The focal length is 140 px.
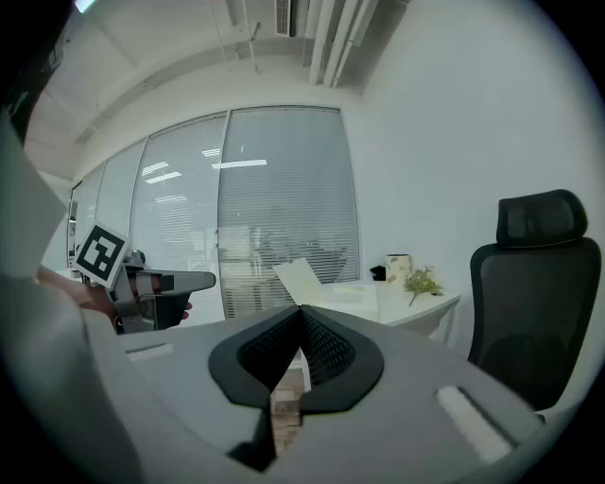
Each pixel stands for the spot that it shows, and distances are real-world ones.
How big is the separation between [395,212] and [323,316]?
1126mm

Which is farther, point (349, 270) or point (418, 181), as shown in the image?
point (349, 270)

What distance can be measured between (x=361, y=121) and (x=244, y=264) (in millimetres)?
1629

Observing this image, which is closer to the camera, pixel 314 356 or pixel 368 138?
pixel 314 356

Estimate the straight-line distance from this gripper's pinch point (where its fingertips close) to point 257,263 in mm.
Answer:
973

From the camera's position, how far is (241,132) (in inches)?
40.07

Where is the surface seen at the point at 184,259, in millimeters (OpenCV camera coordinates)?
(-942, 169, 930)

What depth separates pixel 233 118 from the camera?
1.01 metres

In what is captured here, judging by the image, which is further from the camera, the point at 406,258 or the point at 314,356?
the point at 406,258

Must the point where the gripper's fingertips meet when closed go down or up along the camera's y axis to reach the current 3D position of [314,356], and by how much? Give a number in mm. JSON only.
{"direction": "down", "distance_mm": 28}

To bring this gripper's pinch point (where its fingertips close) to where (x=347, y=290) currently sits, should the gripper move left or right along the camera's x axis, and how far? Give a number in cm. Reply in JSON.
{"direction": "right", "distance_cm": 25.4}

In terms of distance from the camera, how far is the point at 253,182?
3.346 ft

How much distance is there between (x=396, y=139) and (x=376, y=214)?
1.936 ft

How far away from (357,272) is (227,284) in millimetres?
1007

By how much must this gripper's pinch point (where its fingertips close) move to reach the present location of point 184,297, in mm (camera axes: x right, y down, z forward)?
(-170, 35, 61)

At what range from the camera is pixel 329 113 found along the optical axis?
3.576 ft

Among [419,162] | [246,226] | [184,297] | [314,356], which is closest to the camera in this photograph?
[314,356]

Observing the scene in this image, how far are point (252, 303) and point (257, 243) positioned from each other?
1.522 ft

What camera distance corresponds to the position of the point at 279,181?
103.7 centimetres

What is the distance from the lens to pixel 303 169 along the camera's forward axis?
1054 mm

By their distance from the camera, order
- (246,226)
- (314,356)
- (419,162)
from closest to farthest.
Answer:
(314,356) → (419,162) → (246,226)

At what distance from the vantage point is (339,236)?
106.5 cm

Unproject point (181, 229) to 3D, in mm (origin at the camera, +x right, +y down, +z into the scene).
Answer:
(-975, -72, 936)

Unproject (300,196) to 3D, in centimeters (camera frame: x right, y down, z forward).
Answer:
(-2.8, -31.8, 104.9)

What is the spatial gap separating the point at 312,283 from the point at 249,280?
51.2 cm

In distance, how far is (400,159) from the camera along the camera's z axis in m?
0.82

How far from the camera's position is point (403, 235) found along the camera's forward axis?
88.8cm
